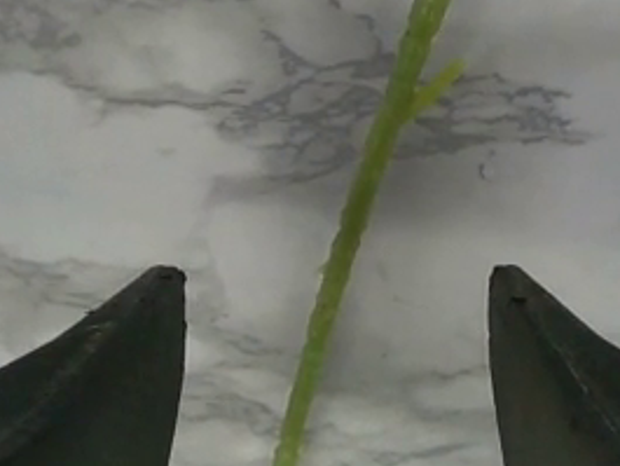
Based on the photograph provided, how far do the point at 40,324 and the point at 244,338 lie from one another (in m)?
0.045

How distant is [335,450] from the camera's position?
0.207 meters

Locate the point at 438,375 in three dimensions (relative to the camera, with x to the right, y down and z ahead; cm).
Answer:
(2.7, 3.0, 19.5)

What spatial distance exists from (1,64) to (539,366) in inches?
5.05

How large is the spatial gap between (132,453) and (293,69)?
0.083 meters

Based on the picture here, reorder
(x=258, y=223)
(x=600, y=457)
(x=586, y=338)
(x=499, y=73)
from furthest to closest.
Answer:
(x=258, y=223) > (x=499, y=73) > (x=586, y=338) > (x=600, y=457)

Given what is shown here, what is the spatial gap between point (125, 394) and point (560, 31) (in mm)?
100

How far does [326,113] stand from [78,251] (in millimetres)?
62

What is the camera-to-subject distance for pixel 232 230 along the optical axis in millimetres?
189

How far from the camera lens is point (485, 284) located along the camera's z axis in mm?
185

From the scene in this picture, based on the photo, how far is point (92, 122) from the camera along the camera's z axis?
7.29 inches

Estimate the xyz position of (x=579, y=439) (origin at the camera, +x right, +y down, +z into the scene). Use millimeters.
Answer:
(24, 19, 83)

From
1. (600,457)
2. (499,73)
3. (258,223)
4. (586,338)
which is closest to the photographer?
(600,457)

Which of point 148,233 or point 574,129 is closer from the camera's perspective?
point 574,129

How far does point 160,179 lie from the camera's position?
18.7 centimetres

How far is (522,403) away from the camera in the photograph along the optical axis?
0.374 ft

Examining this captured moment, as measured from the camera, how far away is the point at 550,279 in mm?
182

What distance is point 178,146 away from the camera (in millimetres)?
184

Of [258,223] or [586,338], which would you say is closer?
[586,338]

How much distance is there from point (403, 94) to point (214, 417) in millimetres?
86

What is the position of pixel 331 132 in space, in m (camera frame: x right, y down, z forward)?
(0.004, -0.020, 0.177)

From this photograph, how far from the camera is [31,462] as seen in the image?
0.085 m
